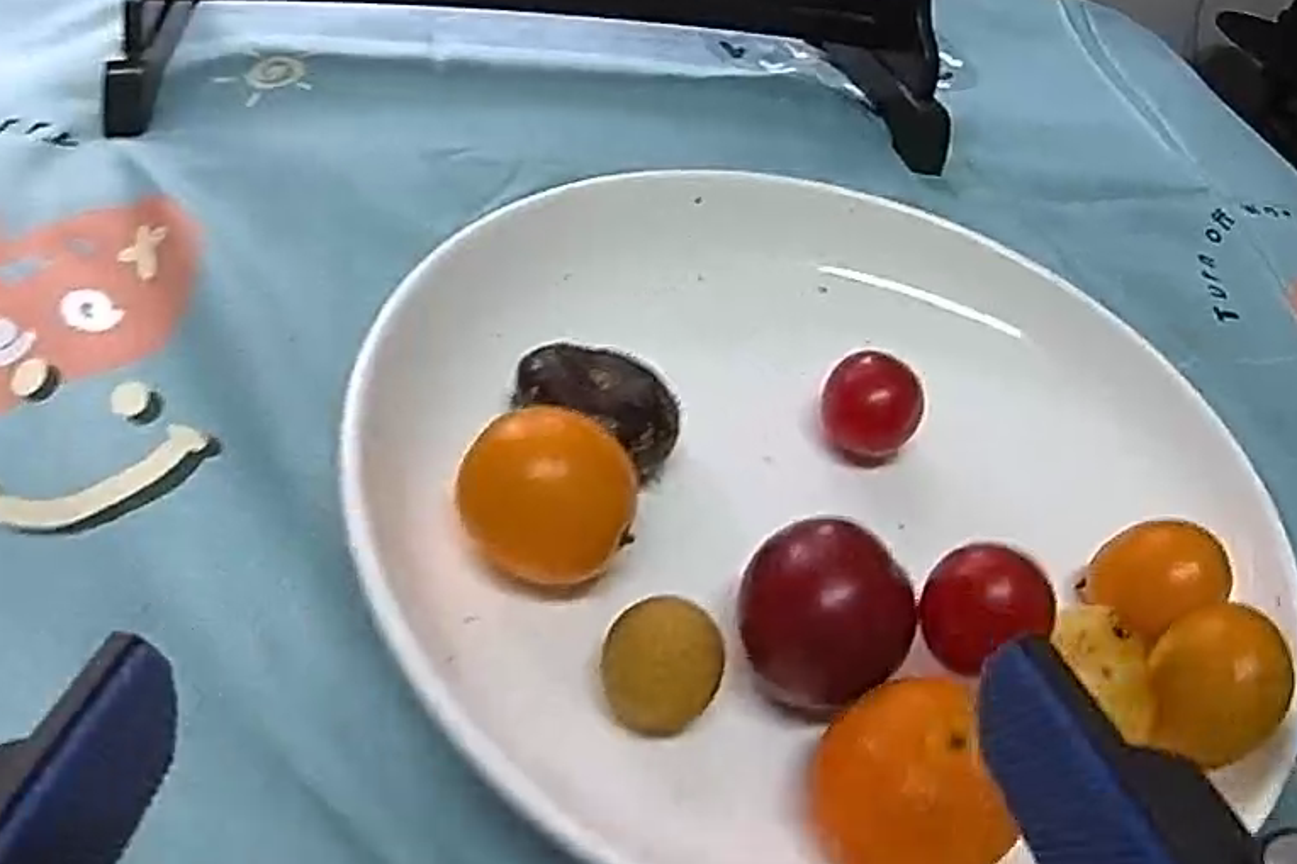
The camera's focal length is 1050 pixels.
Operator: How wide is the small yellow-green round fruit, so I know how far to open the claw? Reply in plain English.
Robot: The real-world width of the small yellow-green round fruit is close to 25 millimeters.
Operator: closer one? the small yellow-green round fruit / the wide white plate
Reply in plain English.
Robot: Between the small yellow-green round fruit and the wide white plate, the one more in the foreground is the small yellow-green round fruit.
